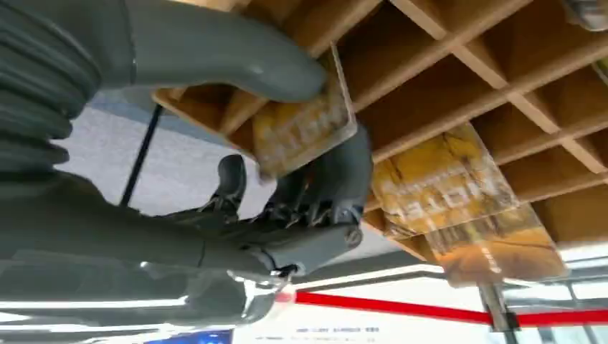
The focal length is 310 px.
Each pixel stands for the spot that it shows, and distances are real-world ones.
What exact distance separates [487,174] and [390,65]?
0.203 ft

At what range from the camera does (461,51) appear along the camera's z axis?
103mm

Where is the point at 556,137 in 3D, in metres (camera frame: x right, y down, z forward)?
(0.098, -0.014, 0.119)

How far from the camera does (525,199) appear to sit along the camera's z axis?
0.478ft

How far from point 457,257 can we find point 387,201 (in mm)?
56

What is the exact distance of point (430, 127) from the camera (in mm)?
129

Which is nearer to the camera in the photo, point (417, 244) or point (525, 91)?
point (525, 91)

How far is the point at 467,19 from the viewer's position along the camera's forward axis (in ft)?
0.317

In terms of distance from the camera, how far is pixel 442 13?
4.12 inches

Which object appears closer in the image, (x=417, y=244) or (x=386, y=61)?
(x=386, y=61)

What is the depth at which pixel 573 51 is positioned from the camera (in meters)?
0.097

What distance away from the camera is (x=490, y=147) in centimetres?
13.7

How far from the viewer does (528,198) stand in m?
0.145

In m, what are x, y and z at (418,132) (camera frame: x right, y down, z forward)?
(0.049, -0.018, 0.132)

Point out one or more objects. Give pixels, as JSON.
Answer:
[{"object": "yellow printed card", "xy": [305, 125]}]

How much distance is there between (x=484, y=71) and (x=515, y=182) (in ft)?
0.235

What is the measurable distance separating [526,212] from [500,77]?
8.5 centimetres
